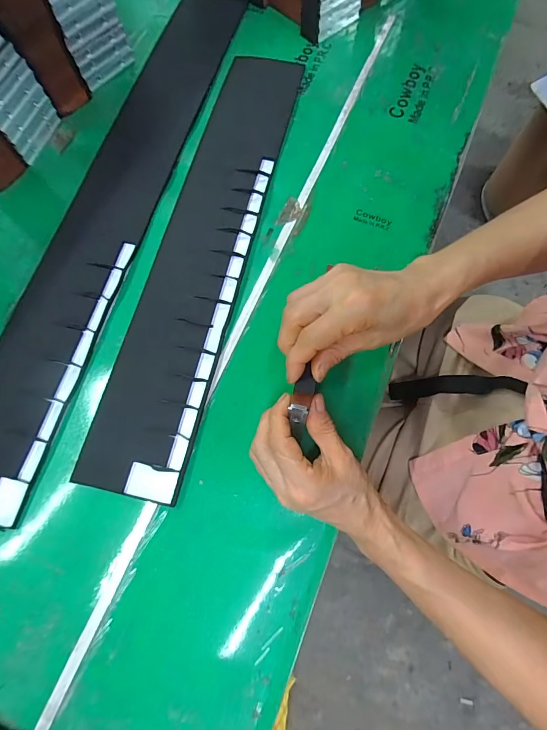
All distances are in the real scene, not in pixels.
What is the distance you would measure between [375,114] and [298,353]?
0.387 metres

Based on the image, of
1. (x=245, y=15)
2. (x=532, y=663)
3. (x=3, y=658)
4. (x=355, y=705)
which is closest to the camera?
(x=532, y=663)

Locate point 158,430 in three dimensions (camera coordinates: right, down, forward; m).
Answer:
(-0.105, 0.060, 0.335)

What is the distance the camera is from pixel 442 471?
1.261ft

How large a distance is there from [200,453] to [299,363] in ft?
0.450

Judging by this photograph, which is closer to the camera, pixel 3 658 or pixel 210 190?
pixel 3 658

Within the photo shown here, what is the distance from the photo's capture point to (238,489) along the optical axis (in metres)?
0.321

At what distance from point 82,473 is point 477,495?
367mm

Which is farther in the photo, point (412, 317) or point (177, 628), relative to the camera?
point (177, 628)

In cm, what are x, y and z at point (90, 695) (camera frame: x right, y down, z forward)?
(-13.8, 24.9, 27.6)

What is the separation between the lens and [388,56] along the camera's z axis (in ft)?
1.587

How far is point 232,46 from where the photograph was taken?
1.694 ft

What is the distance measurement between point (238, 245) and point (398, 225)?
17.9 cm

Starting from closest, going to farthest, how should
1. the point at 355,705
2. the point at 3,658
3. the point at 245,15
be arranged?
the point at 3,658
the point at 245,15
the point at 355,705

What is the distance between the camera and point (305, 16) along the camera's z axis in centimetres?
48.4

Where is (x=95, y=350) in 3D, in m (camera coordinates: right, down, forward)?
(-0.176, -0.014, 0.364)

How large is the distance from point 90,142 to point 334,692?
1.133 metres

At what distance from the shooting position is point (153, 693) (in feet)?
0.897

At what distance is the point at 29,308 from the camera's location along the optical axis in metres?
0.388

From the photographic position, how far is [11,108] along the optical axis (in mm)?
411

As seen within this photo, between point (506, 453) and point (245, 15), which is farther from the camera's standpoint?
point (245, 15)

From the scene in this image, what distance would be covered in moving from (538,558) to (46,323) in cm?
52.6

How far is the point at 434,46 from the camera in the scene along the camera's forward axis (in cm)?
50.5
